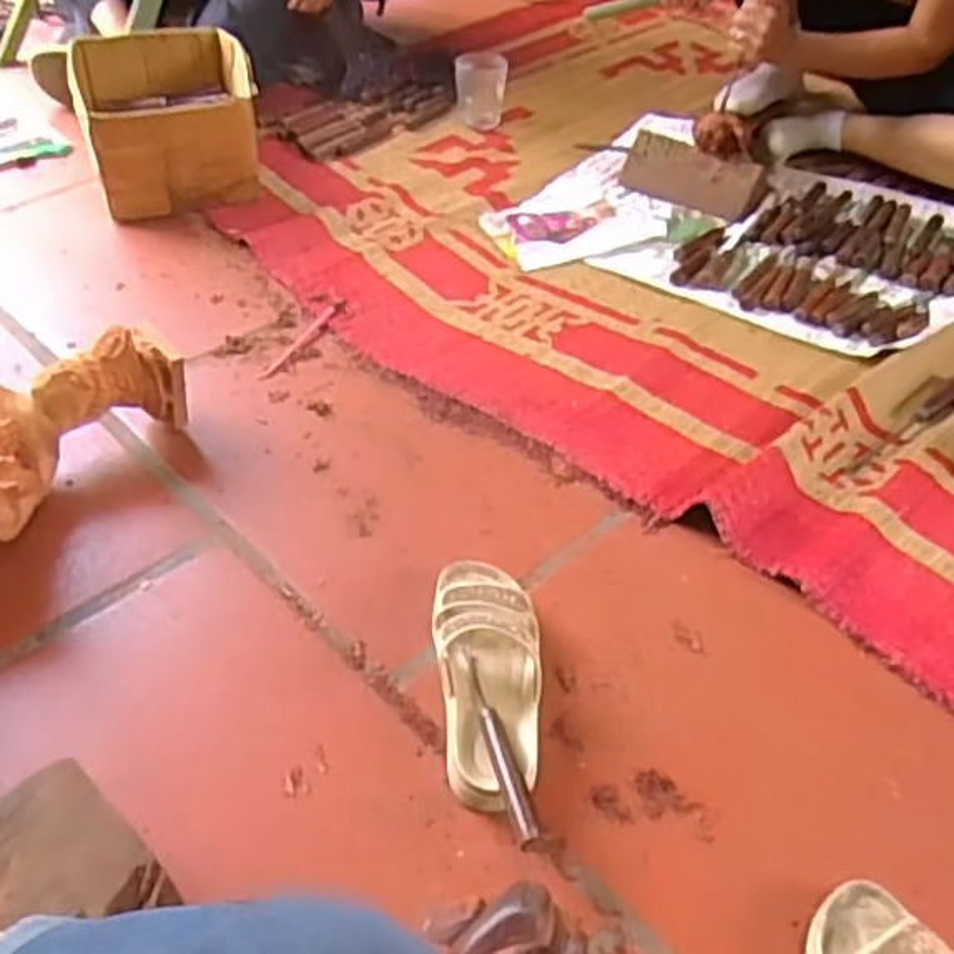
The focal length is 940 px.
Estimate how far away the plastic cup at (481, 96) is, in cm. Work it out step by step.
Endpoints: (481, 52), (481, 131)
Actual span ≈ 13.7 cm
Span in pixels = 131 - 52 = 79 px
Depth = focal length × actual span / span in pixels = 940 × 13.7 / 79 = 163.0 cm
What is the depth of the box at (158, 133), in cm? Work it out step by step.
Endpoints: (159, 29), (159, 218)
Actual span ≈ 29.0 cm
Span in pixels = 218 - 29 = 189 px
Depth = focal length × actual span / span in pixels = 940 × 29.0 / 189 = 144.2 cm
